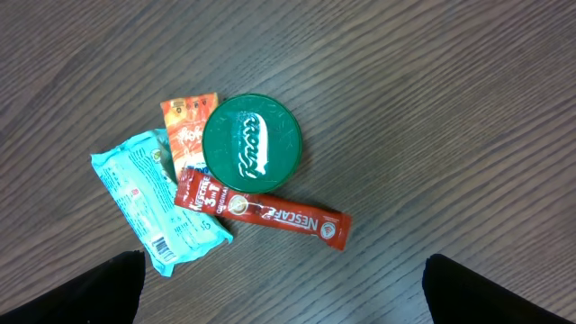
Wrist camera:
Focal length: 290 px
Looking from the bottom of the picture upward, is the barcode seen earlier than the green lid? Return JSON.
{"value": "yes"}
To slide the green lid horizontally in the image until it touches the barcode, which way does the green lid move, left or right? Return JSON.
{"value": "left"}
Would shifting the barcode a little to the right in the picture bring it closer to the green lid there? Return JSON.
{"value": "yes"}
